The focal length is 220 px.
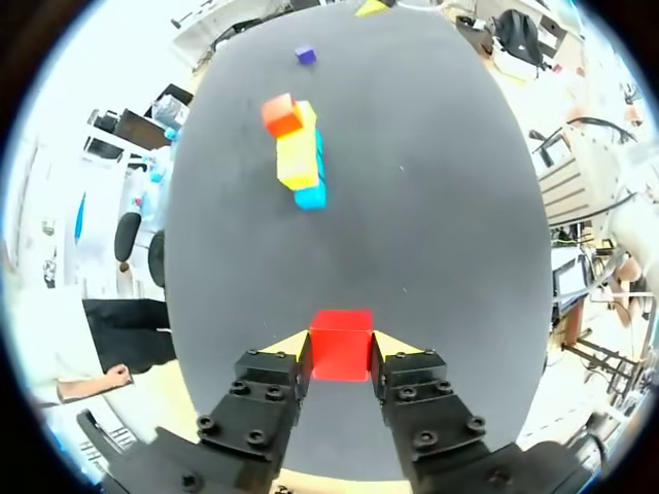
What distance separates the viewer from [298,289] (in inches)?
10.83

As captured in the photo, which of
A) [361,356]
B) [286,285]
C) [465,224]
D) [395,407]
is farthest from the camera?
[286,285]

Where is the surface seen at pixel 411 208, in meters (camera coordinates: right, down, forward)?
(0.087, -0.053, 0.251)

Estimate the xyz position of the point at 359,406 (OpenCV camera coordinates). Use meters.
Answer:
(0.028, 0.217, 0.248)

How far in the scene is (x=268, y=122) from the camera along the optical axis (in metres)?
0.17

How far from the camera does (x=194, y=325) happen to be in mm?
313

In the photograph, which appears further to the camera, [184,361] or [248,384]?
[184,361]

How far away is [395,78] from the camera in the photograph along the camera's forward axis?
0.26 metres

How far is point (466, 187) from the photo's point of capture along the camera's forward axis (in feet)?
0.78

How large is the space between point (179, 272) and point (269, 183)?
0.24 meters

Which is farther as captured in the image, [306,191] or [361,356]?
[306,191]

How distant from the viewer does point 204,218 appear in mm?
317

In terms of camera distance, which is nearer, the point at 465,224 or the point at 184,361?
the point at 465,224

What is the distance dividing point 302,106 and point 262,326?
0.943 ft

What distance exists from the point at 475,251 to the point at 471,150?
0.14m

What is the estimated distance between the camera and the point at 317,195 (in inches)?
9.67

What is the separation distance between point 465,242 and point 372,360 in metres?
0.20

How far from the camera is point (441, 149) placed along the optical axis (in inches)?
9.67

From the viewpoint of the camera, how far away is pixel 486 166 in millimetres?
231

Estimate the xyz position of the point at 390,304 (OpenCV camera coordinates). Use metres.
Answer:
(0.061, 0.063, 0.250)

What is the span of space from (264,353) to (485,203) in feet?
0.94

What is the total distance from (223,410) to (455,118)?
0.38 m

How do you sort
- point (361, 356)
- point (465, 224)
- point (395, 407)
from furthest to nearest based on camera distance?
point (465, 224)
point (361, 356)
point (395, 407)
